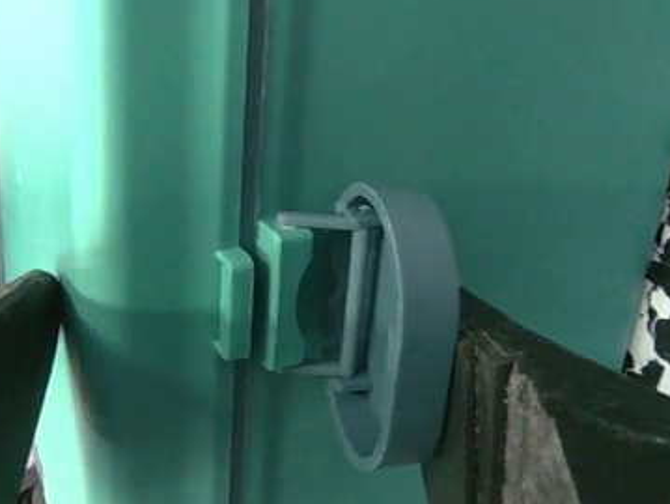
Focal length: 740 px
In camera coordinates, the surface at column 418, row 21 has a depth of 135 mm.
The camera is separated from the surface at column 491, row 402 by 102 mm.
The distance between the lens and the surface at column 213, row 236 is 128 mm.
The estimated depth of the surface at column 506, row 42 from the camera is 148 mm.
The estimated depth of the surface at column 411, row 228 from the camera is 115 mm.
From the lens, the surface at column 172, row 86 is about 116 mm away.
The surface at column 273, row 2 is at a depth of 120 mm.
